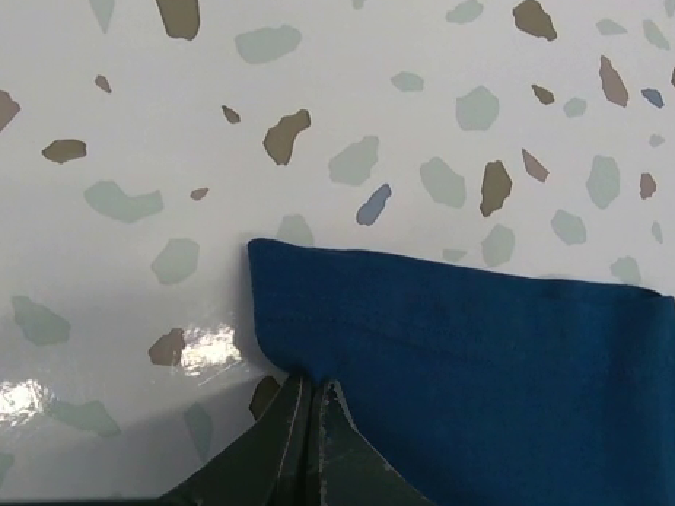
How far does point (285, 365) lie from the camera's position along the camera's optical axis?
154 mm

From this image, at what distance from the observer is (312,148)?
17.4 centimetres

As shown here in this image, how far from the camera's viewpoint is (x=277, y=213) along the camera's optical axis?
0.547ft

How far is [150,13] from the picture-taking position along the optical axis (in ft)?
0.538

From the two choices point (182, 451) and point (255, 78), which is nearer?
point (182, 451)

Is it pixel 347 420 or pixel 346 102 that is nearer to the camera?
pixel 347 420

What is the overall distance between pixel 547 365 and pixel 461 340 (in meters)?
0.035

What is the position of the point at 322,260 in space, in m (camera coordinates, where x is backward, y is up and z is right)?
(-0.162, -0.002, -0.004)

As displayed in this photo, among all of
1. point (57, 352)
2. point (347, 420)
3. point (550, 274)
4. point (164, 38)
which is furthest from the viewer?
point (550, 274)

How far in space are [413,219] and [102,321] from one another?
96 mm

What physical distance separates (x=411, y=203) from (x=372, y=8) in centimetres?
6.5

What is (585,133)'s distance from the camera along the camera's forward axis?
0.700 feet

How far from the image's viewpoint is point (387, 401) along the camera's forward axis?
16.4 centimetres

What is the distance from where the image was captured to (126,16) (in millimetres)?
161

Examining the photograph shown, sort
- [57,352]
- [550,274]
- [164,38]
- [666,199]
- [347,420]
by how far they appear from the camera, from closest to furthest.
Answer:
[347,420], [57,352], [164,38], [550,274], [666,199]

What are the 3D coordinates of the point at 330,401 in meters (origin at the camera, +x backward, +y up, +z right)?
(-0.121, -0.032, -0.002)

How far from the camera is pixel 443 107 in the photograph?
19.3cm

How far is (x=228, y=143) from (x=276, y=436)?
94mm

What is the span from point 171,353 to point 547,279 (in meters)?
0.127

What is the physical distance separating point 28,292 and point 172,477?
59mm

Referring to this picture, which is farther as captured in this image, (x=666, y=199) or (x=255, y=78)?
(x=666, y=199)

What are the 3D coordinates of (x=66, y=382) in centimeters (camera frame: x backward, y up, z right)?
(-14.0, -3.2, -6.8)

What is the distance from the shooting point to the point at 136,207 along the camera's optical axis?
15.3cm
